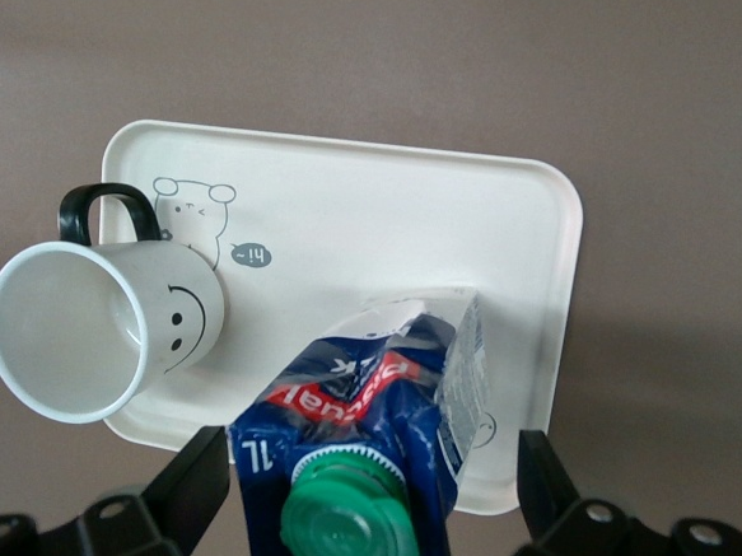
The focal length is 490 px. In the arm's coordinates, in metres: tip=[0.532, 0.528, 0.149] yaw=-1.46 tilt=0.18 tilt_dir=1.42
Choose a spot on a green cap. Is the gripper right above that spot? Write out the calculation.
Green cap: pixel (346, 515)
Going straight down, the gripper lands at: (378, 441)
Gap right in the picture ≈ 0.006 m (as if seen from straight overhead; perspective puts the point's pixel left of the landing spot)
Gap up in the picture ≈ 0.006 m (as if seen from straight overhead; perspective puts the point's pixel below the landing spot)
Picture right, in the arm's axes = (cos(yaw), sin(yaw)) = (cos(-1.46), sin(-1.46)) = (0.111, -0.994)
Picture up, in the arm's axes = (-sin(yaw), cos(yaw)) = (0.994, 0.111)
Move = gap right · picture right + gap up · picture up = 0.006 · (0.111, -0.994) + 0.006 · (0.994, 0.111) = (0.007, -0.005) m
New position = tip + move = (0.532, 0.528) + (0.007, -0.005) = (0.539, 0.523) m
Distance to move = √(0.007² + (-0.005)²) = 0.009 m
Lined up (within 0.02 m)? 0.009 < 0.02, so yes
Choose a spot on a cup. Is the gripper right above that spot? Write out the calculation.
Cup: pixel (106, 318)
Going straight down, the gripper lands at: (378, 441)
Gap right in the picture ≈ -0.207 m
Gap up in the picture ≈ 0.015 m
Picture right, in the arm's axes = (cos(yaw), sin(yaw)) = (cos(-1.46), sin(-1.46)) = (0.111, -0.994)
Picture up, in the arm's axes = (-sin(yaw), cos(yaw)) = (0.994, 0.111)
Move = gap right · picture right + gap up · picture up = -0.207 · (0.111, -0.994) + 0.015 · (0.994, 0.111) = (-0.008, 0.207) m
New position = tip + move = (0.532, 0.528) + (-0.008, 0.207) = (0.524, 0.735) m
Distance to move = √((-0.008)² + 0.207²) = 0.207 m
Lined up (within 0.02 m)? 0.207 ≥ 0.02, so no
